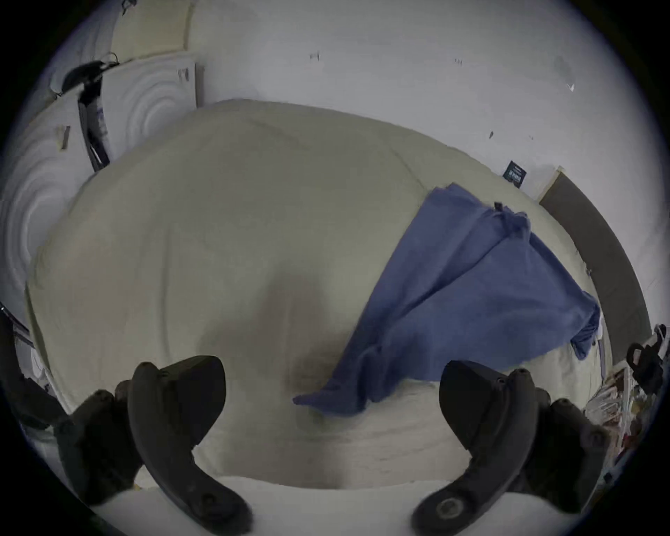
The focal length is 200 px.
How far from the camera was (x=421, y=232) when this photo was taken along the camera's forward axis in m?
0.230

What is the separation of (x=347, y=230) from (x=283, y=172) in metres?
0.144

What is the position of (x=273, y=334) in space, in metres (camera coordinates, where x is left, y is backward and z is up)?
(0.046, -0.138, -0.049)

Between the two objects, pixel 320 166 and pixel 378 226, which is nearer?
pixel 378 226

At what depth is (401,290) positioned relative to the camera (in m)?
0.185

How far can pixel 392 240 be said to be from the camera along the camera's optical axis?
0.221 m

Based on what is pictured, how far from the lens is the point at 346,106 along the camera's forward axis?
74.0cm

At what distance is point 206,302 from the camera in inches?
5.58

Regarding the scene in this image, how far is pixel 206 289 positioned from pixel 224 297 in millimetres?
21

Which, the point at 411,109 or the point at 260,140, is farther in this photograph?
the point at 411,109

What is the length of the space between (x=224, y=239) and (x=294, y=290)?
93mm

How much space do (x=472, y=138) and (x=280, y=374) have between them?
1.245 metres

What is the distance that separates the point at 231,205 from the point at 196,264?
8.8 centimetres

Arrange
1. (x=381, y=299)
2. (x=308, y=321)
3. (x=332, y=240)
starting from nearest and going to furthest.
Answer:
(x=308, y=321) → (x=381, y=299) → (x=332, y=240)

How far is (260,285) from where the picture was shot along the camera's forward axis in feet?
0.520

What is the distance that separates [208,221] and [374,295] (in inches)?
7.64

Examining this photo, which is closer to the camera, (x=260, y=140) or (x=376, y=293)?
(x=376, y=293)

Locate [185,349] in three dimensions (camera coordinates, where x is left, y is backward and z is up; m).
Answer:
(0.118, -0.118, -0.064)

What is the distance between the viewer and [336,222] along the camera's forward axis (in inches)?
8.64

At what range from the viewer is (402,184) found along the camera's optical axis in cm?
31.3

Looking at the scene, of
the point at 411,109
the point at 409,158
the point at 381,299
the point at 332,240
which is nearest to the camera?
the point at 381,299

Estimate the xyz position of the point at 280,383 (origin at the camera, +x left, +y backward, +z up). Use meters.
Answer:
(0.039, -0.123, -0.082)

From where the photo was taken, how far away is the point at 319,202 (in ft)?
0.772
